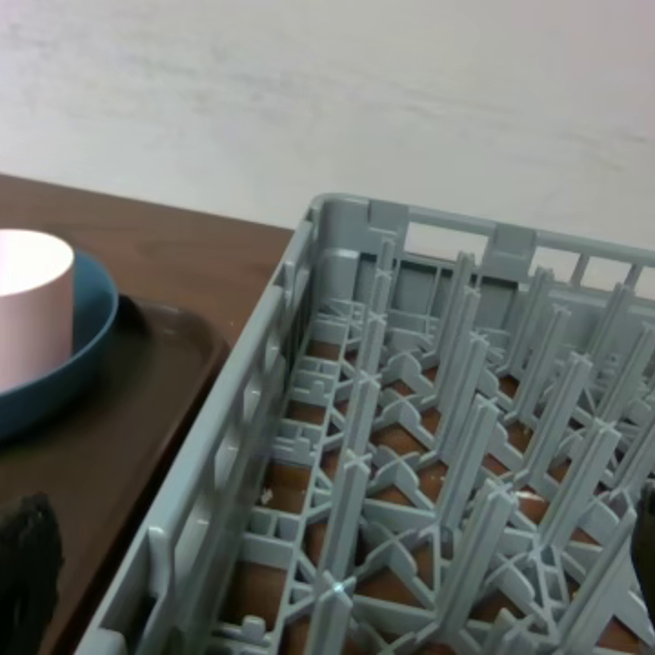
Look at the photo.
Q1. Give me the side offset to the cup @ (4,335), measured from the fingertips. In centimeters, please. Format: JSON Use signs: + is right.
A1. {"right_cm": -16.3}

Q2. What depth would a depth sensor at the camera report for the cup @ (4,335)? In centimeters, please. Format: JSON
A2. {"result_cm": 28.9}

